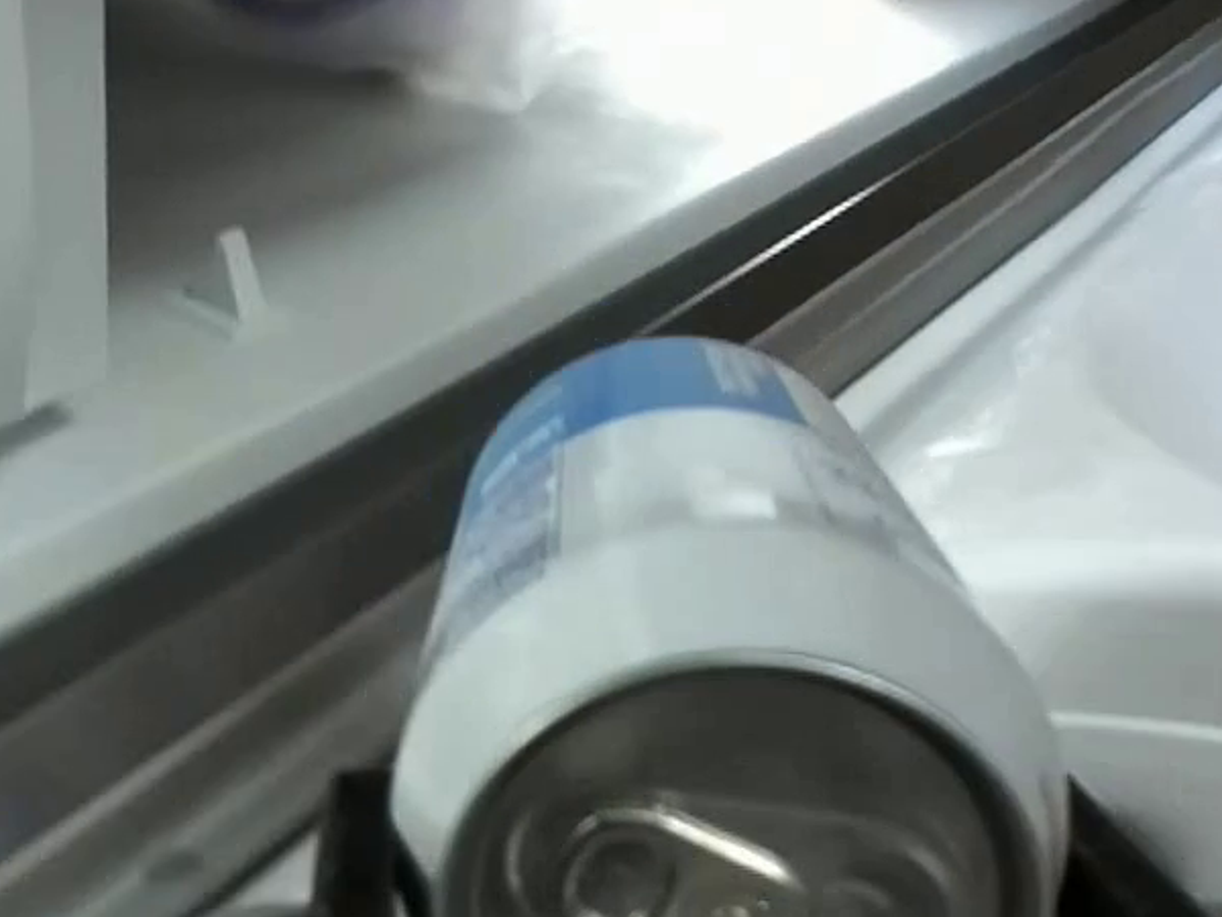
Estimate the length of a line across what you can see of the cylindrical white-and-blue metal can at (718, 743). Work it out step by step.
True size ≈ 6.5 cm
Opposite edges: (421, 660), (1066, 842)
Size in the image = √((1066 - 421)² + (842 - 660)²) = 670 px
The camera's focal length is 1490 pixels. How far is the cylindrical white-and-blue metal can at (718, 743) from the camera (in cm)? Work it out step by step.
Depth = focal length · true size / size in the image = 1490 · 6.5 / 670 = 14.5 cm
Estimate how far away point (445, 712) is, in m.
0.15
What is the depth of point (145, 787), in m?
0.28
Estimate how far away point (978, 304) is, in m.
0.56
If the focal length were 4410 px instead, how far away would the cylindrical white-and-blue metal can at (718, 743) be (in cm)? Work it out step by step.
Depth = focal length · true size / size in the image = 4410 · 6.5 / 670 = 42.8 cm
